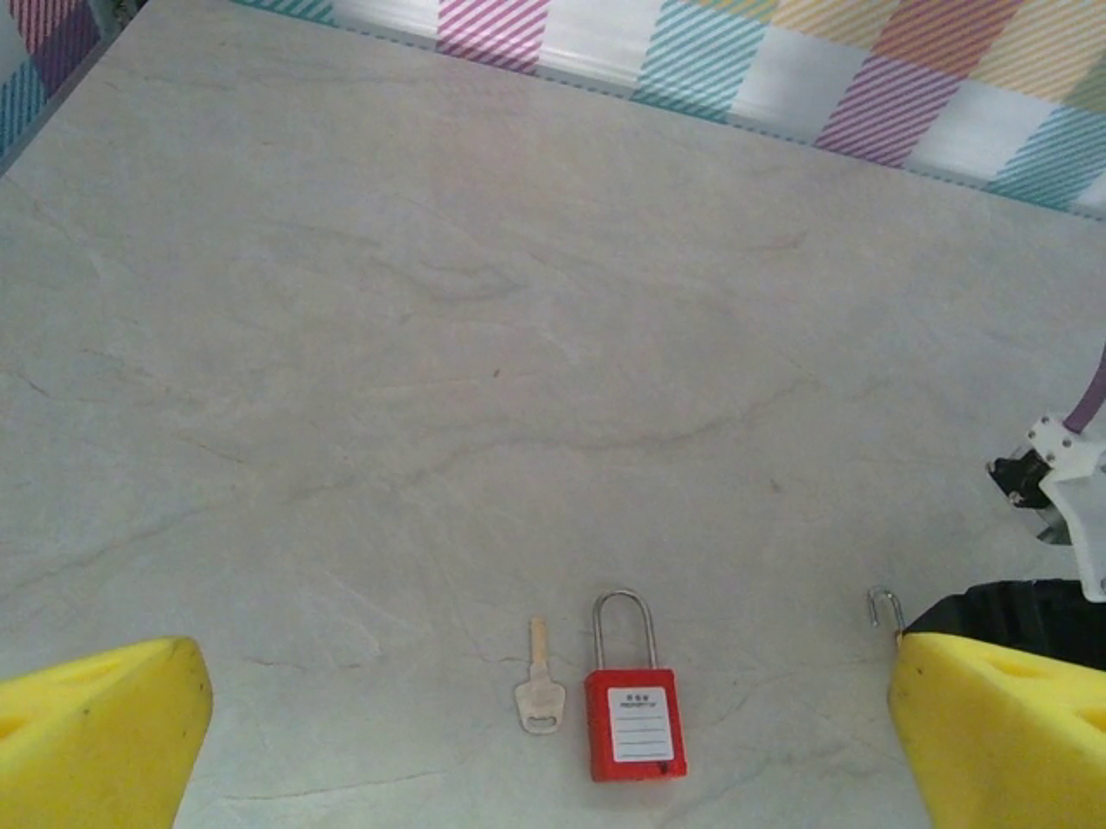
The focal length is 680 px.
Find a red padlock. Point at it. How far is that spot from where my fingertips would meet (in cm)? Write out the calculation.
Where the fingertips would meet: pixel (549, 673), depth ≈ 9.3 cm
Red padlock: pixel (635, 733), depth ≈ 29.6 cm
Forward = object depth − fingertip depth = 29.6 − 9.3 = 20.3 cm
Right of the fingertips ≈ 4.0 cm
Down from the fingertips ≈ 10.4 cm
Distance = √(forward² + right² + down²) = √(20.3² + 4.0² + 10.4²) = 23.2 cm
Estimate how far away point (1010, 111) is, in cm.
57.8
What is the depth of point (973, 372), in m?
0.490
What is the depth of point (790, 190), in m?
0.560
